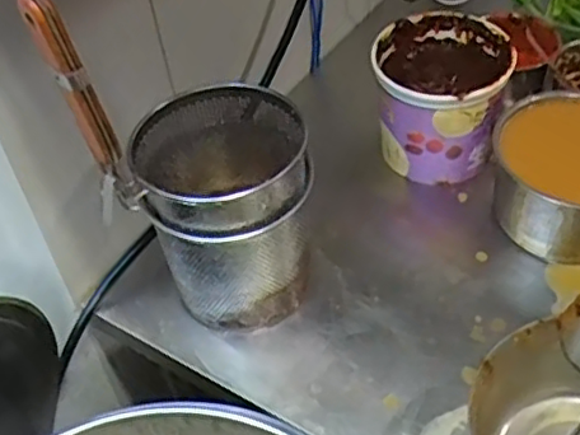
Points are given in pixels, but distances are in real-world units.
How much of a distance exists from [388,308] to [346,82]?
0.474 m

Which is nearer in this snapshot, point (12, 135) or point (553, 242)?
point (12, 135)

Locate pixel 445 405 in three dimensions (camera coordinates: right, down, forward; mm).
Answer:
(142, 171, 663)

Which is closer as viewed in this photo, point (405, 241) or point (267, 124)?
point (267, 124)

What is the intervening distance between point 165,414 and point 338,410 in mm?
155

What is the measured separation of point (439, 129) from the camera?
2.607 feet

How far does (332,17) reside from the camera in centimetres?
106.6

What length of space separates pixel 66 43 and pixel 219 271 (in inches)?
10.40

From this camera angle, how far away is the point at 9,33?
0.586m

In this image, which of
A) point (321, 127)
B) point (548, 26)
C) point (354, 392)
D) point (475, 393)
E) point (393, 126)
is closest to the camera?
point (475, 393)

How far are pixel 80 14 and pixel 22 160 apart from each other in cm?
15.3

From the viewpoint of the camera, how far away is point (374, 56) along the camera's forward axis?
0.830 meters

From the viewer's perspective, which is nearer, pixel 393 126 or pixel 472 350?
pixel 472 350

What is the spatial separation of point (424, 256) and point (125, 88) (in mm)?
369

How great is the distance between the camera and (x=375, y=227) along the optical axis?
87.6 centimetres

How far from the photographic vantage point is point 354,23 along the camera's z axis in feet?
3.612

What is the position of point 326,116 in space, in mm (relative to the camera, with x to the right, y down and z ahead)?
(53, -147, 1057)

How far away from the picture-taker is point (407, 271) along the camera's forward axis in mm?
807

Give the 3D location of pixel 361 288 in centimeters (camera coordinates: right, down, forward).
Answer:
(7.6, 7.5, 77.3)

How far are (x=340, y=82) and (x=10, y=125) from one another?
23.00 inches

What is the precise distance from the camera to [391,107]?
811mm

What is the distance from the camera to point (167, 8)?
0.742m

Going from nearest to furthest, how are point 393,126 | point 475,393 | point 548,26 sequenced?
point 475,393
point 393,126
point 548,26
